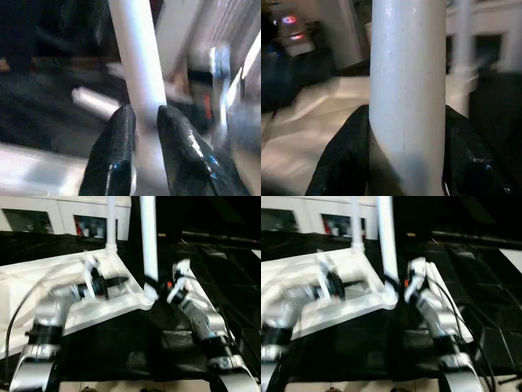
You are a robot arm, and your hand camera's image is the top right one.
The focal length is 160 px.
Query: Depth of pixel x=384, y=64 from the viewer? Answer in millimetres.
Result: 74 mm
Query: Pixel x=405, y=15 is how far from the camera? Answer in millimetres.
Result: 70 mm
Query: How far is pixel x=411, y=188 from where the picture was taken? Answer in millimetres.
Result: 74 mm
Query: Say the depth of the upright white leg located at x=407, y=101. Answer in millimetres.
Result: 71 mm
